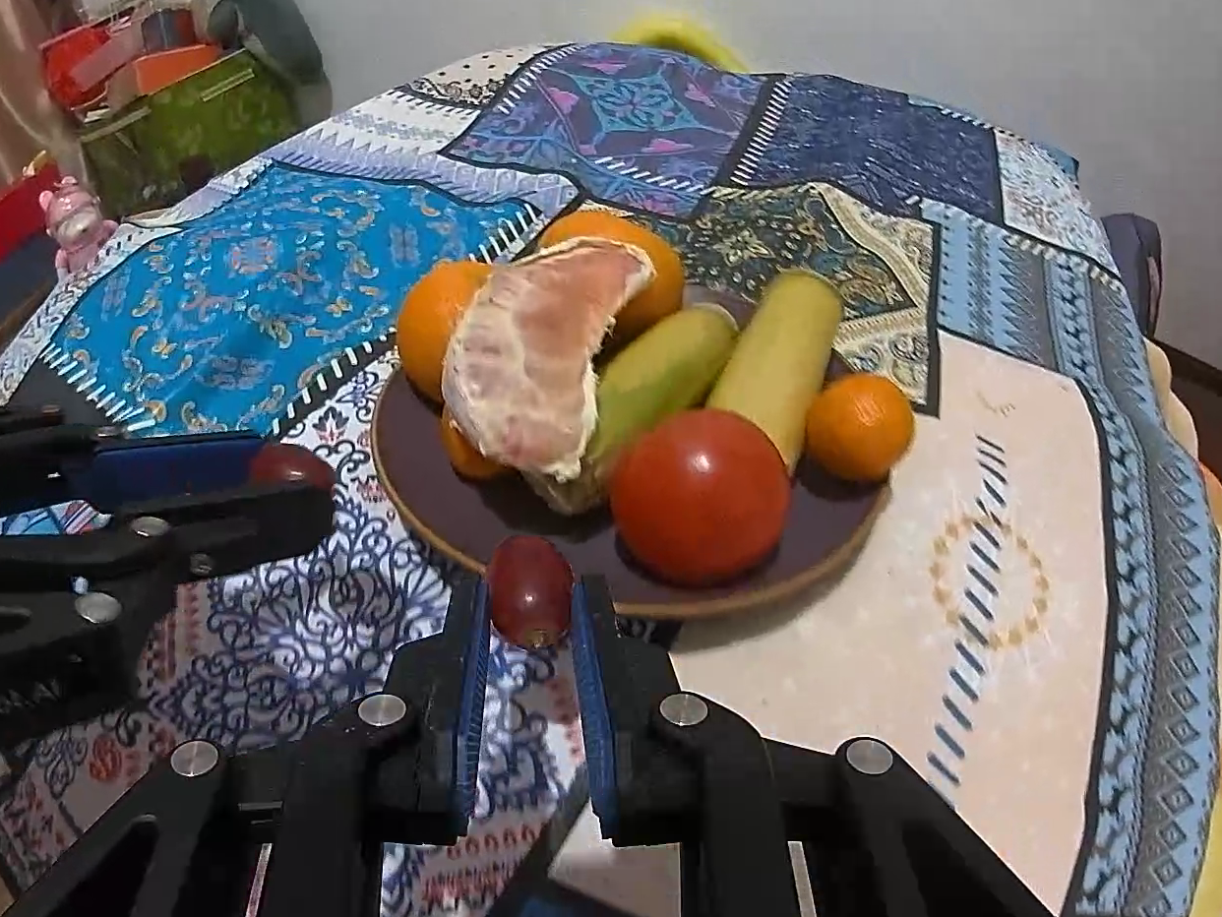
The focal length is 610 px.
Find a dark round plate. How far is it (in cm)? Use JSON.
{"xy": [460, 517], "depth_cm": 19.4}
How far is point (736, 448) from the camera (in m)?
0.15
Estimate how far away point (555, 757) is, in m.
0.15
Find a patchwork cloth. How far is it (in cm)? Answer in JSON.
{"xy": [1023, 628], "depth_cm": 15.2}
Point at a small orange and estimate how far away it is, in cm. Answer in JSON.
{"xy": [860, 419], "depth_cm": 16.9}
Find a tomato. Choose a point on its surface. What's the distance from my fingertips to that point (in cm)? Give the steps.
Where the fingertips would meet: at (526, 615), depth ≈ 12.9 cm
Tomato: at (701, 494), depth ≈ 15.0 cm
Forward = object depth − fingertip depth = 15.0 − 12.9 = 2.1 cm
Right of the fingertips ≈ 4.4 cm
Down from the fingertips ≈ -2.5 cm
Total distance = √(forward² + right² + down²) = √(2.1² + 4.4² + (-2.5)²) = 5.5 cm
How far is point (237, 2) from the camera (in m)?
1.07
